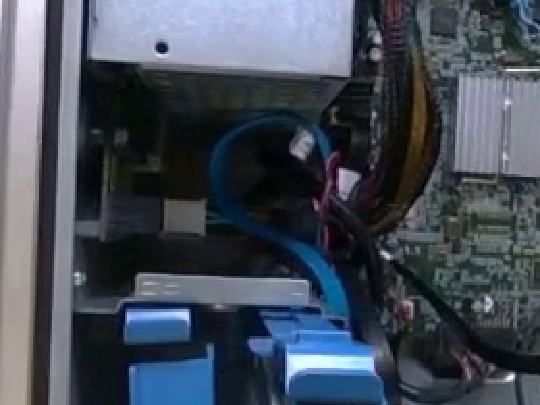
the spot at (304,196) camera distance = 27 centimetres
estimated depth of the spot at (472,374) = 34 centimetres
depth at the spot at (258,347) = 18 centimetres
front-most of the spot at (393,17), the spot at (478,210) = the spot at (393,17)
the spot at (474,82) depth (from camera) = 34 centimetres
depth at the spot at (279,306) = 21 centimetres
